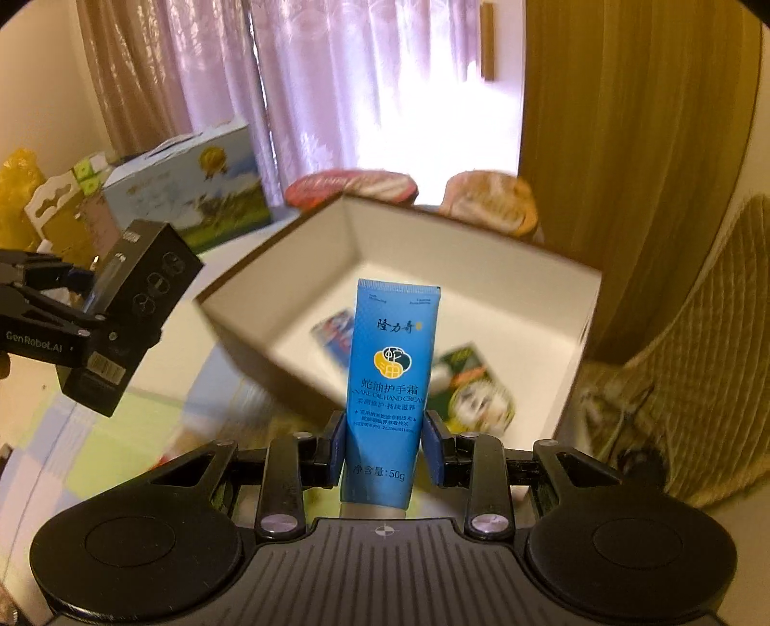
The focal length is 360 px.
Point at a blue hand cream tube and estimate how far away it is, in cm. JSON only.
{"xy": [394, 327], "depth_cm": 15.0}
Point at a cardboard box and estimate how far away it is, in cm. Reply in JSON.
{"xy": [201, 183], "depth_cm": 51.4}
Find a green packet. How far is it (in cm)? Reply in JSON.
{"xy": [466, 394], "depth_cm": 36.1}
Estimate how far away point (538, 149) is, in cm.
51.5
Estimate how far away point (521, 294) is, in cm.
39.4
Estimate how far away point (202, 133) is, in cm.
50.7
